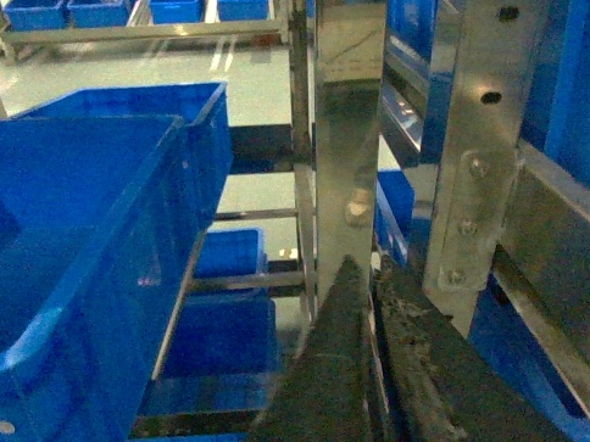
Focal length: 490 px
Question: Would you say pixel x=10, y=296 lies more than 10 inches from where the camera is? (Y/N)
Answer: Y

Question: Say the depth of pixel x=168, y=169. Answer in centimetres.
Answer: Roughly 52.3 centimetres from the viewpoint.

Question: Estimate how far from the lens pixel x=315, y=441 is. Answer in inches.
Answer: Around 2.5 inches.

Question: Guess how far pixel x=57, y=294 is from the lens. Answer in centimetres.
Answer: Roughly 29.5 centimetres.

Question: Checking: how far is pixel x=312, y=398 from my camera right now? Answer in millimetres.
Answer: 66 millimetres, roughly.

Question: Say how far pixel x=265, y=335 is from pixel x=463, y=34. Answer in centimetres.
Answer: 79.4 centimetres or so.

